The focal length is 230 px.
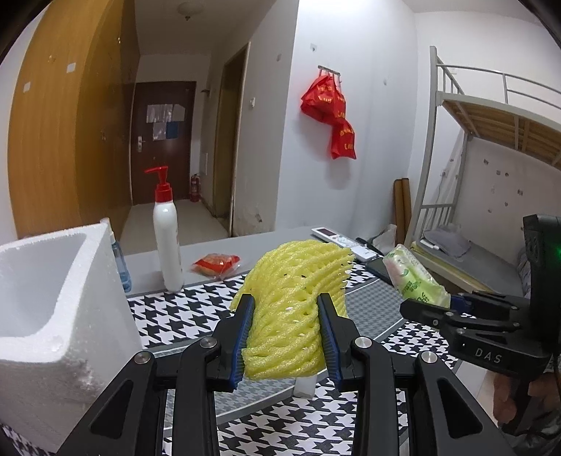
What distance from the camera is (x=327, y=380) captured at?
0.21 m

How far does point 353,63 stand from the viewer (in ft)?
4.41

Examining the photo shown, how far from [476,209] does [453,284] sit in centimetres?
106.2

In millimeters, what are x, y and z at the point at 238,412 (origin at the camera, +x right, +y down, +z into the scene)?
(-44, 183, 166)

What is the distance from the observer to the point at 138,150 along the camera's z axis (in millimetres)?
2940

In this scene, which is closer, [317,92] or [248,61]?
[317,92]

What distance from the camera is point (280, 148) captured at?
4.495 ft

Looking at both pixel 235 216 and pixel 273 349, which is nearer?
pixel 273 349

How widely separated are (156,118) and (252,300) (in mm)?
3876

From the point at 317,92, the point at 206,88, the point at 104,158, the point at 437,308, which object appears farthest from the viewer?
the point at 206,88

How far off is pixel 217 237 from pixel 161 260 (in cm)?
209.0

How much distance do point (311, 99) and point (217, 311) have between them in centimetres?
131.0

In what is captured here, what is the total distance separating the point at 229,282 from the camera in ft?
1.25

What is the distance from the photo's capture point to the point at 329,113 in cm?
130.2

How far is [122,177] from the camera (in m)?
2.41

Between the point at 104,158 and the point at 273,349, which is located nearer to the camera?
the point at 273,349

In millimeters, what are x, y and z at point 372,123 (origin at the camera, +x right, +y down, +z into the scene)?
(774, -897, 1653)

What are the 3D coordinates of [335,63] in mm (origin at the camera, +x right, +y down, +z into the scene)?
(385, -1206, 1276)

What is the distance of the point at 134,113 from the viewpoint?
2.67m

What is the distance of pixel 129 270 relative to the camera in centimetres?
37.0

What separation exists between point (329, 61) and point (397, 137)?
3.516 feet

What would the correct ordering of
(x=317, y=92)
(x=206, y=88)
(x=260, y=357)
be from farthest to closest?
(x=206, y=88), (x=317, y=92), (x=260, y=357)

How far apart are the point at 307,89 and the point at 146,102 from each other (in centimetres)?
294.7
